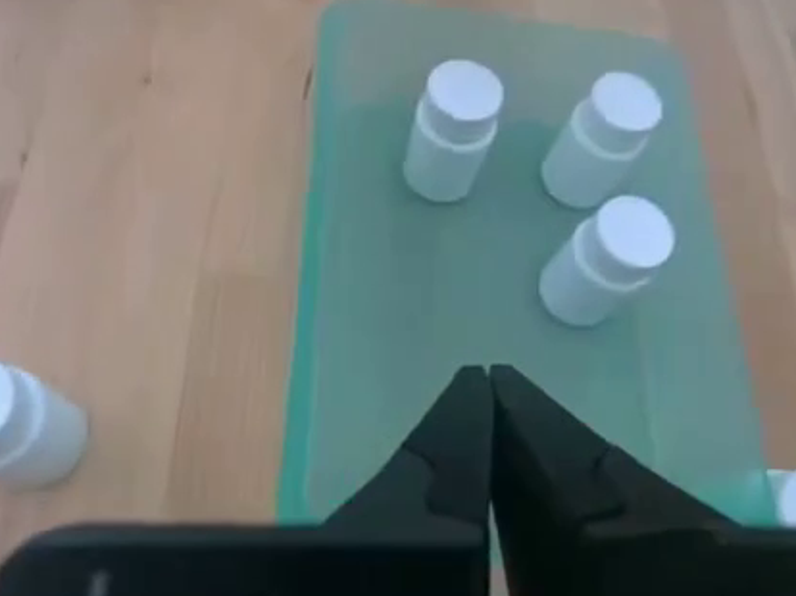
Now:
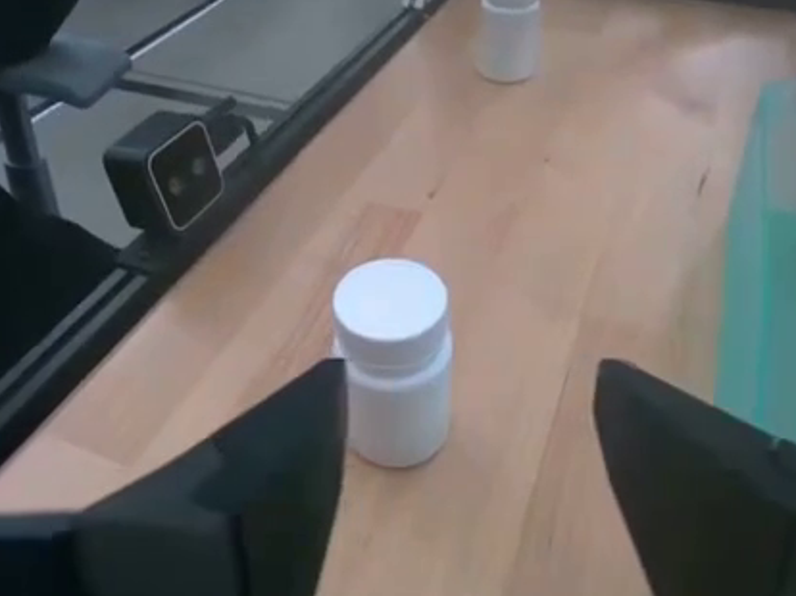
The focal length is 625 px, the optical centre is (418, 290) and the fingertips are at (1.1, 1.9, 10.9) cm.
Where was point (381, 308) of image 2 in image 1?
out of view
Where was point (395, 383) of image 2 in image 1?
out of view
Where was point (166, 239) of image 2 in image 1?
out of view
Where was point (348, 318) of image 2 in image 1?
out of view
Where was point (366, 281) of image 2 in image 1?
out of view
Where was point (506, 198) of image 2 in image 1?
[112, 137]
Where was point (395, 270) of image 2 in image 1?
out of view
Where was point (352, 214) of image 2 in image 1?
out of view
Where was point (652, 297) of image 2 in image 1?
[269, 232]
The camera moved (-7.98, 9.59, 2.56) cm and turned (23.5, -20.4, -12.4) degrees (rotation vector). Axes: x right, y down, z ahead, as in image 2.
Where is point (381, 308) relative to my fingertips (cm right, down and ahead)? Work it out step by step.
In image 1: out of view, so can't triangulate
Depth by eye ≈ 18.8 cm
Right of the camera = (x - centre x) * depth / focal length = (381 - 418) * 18.8 / 625 = -1.1 cm
Down from the camera = (y - centre y) * depth / focal length = (308 - 290) * 18.8 / 625 = 0.5 cm
From the fingertips = (right, down, depth) - fingertips = (-1.1, 0.5, 18.8) - (1.1, 1.9, 10.9) = (-2.2, -1.4, 7.9) cm
Between the fingers? no
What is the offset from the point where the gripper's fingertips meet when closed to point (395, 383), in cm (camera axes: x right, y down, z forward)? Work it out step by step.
In image 1: out of view, so can't triangulate
Depth by eye ≈ 19.3 cm
Right of the camera = (x - centre x) * depth / focal length = (395 - 418) * 19.3 / 625 = -0.7 cm
Down from the camera = (y - centre y) * depth / focal length = (383 - 290) * 19.3 / 625 = 2.9 cm
From the fingertips = (right, down, depth) - fingertips = (-0.7, 2.9, 19.3) - (1.1, 1.9, 10.9) = (-1.8, 1.0, 8.4) cm
Between the fingers? no
